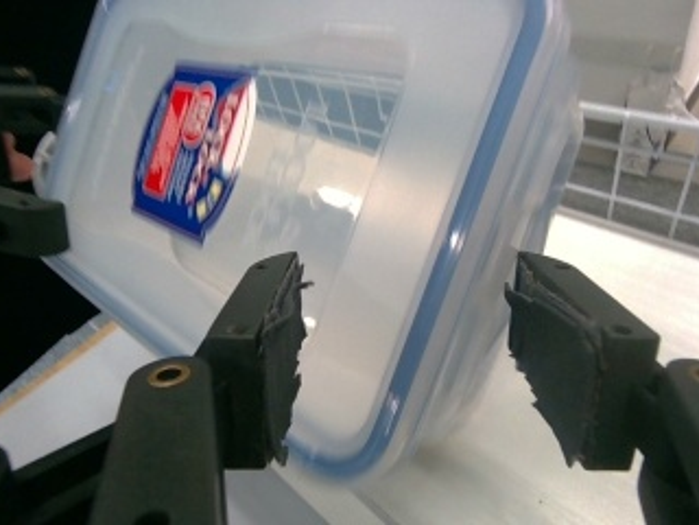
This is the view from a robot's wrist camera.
Q: distance from camera to the spot at (x=652, y=73)? (in cm) Reply in plain English.
A: Roughly 128.5 cm.
Q: Could you estimate how far the spot at (x=116, y=456) is from the camera? (in cm) Reply in plain English.
A: 5.5 cm, roughly.
Q: Can you measure the spot at (x=582, y=40) to the spot at (x=245, y=318)? (in cm) Reply in plain English.
A: ~161.5 cm
Q: From this vantage point, how far off is the spot at (x=582, y=40)? (in cm) Reply in plain English.
A: It's 137.1 cm away.
Q: Of the spot at (x=245, y=318) and the spot at (x=121, y=486), which sits deeper in the scene? Reply in plain English.
A: That would be the spot at (x=245, y=318).
